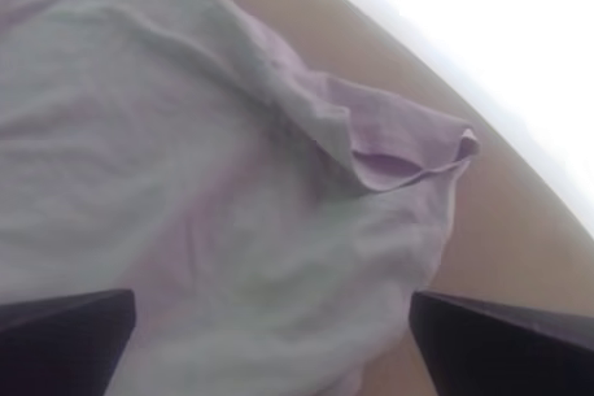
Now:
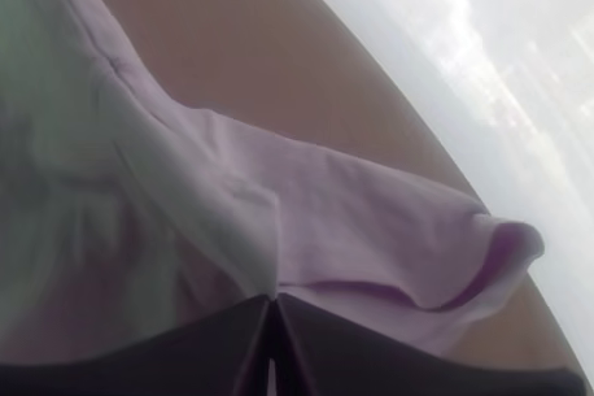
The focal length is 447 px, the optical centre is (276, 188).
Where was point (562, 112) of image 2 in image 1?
[551, 54]
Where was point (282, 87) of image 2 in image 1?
[318, 59]
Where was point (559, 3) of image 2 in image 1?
out of view
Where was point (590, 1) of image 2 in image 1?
out of view
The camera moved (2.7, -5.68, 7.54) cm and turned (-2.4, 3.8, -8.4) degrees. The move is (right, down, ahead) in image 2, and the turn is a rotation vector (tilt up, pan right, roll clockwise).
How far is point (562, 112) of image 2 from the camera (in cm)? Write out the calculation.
In image 1: (551, 54)
Lens distortion: too large to triangulate
Estimated depth ≈ 41.4 cm
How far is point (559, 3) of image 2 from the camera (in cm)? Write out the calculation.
In image 1: out of view, so can't triangulate
Estimated depth ≈ 35.4 cm
